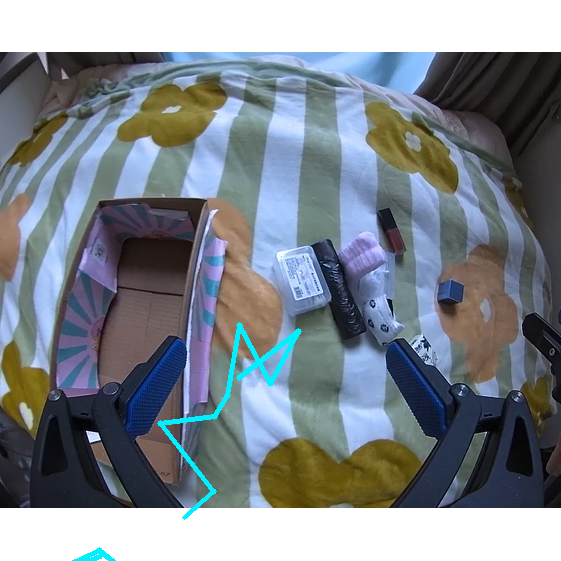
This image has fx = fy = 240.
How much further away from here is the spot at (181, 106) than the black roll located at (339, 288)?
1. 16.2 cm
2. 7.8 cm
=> 2
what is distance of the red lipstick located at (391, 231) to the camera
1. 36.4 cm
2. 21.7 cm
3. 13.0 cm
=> 1
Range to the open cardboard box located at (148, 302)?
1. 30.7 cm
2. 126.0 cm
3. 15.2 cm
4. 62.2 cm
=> 1
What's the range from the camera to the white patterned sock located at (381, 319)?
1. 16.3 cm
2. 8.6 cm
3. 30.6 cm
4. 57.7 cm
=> 3
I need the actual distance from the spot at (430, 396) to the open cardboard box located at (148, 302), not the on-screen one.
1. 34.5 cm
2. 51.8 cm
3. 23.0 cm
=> 1
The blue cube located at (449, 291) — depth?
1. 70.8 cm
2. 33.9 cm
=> 2
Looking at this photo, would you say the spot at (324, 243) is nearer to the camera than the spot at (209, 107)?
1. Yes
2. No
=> 1
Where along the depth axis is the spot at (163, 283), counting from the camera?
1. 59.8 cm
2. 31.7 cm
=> 2
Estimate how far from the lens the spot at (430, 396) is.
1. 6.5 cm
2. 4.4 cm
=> 1
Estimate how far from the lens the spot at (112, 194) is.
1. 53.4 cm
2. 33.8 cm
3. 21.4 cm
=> 2
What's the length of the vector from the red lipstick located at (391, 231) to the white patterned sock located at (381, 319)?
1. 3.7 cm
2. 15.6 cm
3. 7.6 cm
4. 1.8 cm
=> 2
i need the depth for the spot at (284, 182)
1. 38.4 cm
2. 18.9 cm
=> 1
